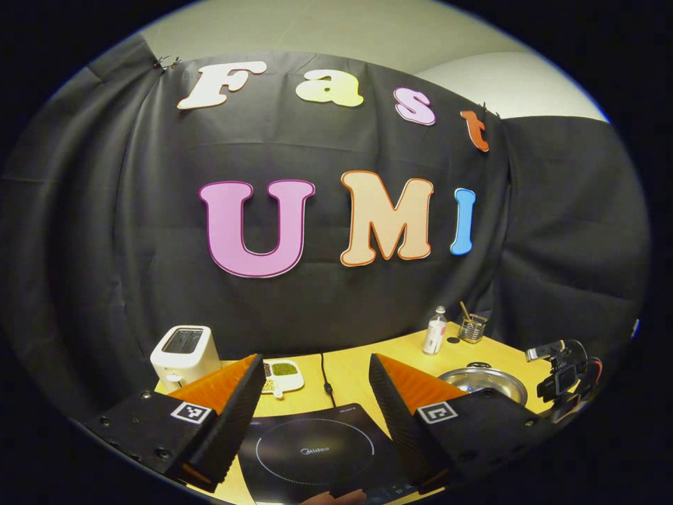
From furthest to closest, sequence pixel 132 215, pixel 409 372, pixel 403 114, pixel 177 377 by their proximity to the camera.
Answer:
1. pixel 403 114
2. pixel 132 215
3. pixel 177 377
4. pixel 409 372

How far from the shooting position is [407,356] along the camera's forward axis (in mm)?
613

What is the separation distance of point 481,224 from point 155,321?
1271 millimetres

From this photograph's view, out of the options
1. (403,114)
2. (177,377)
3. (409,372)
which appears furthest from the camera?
(403,114)

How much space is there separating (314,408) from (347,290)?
38.4cm

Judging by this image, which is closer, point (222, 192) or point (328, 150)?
point (222, 192)

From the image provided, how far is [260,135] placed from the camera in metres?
0.507

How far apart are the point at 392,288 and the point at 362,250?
18.9 cm

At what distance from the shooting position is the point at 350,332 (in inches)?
27.40

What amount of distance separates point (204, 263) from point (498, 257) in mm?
1221

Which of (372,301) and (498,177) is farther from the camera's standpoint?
(498,177)

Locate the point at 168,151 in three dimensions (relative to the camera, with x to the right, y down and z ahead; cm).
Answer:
(-46.1, -32.8, 43.5)

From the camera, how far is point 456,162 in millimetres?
713

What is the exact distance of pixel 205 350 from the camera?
0.390m

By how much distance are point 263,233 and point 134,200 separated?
408 mm

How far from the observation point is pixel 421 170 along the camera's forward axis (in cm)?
66.2

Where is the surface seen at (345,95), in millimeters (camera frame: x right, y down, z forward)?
(42, -582, 560)

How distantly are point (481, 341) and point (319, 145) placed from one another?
0.939m

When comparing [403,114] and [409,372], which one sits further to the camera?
[403,114]

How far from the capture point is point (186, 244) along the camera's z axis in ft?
1.606

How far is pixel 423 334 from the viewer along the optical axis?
75.6cm

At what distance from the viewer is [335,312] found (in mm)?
658

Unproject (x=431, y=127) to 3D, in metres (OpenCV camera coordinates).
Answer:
(0.368, -0.532, 0.666)
